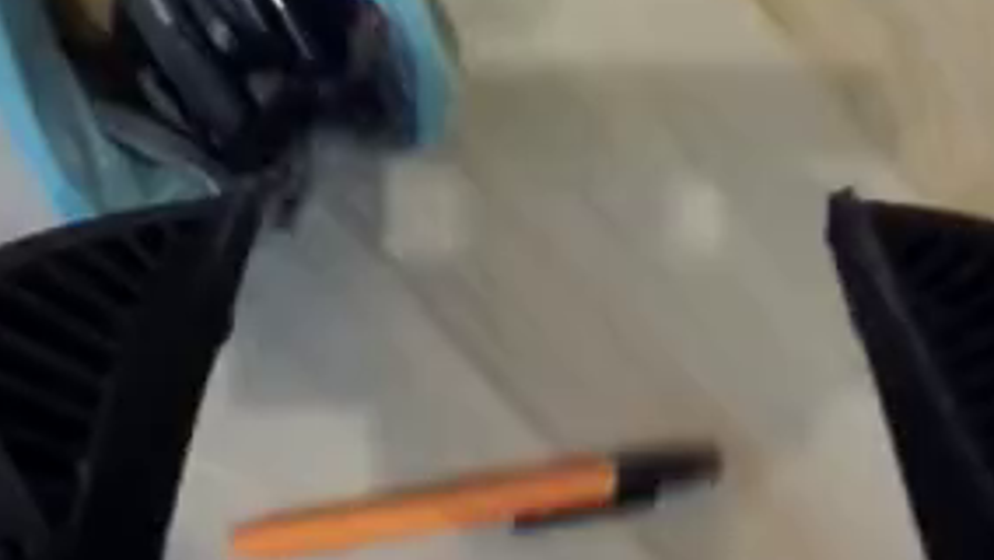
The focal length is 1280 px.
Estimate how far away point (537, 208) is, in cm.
38.1
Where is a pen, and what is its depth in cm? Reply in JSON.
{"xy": [589, 484], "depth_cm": 37.8}
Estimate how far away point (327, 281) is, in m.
0.375
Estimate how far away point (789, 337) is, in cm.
39.1
